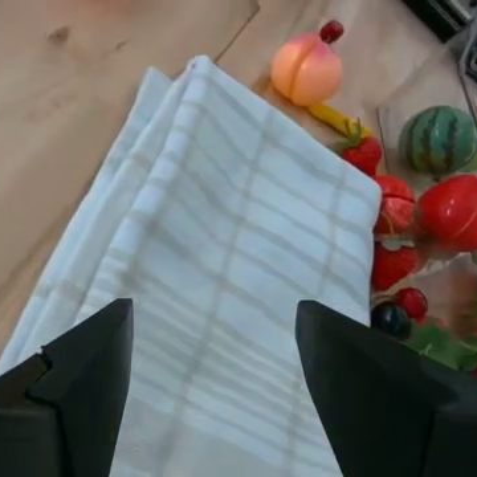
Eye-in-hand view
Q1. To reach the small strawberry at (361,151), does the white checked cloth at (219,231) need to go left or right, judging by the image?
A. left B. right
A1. B. right

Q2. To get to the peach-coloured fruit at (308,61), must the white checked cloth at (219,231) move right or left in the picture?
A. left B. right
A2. B. right

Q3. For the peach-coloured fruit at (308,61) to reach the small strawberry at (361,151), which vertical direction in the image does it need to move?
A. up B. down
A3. B. down

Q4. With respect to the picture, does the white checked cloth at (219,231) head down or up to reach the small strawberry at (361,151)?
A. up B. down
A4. A. up

